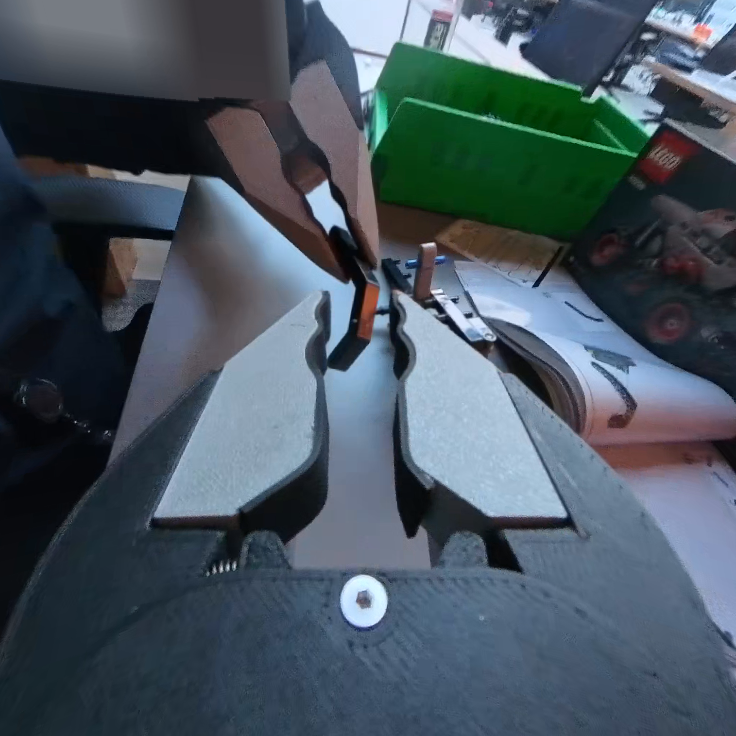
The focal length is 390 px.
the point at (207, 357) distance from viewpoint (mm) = 239
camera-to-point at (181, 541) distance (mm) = 62
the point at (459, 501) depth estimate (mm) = 69
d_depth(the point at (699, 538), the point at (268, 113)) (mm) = 50
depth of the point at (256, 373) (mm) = 94
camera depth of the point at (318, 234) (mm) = 173
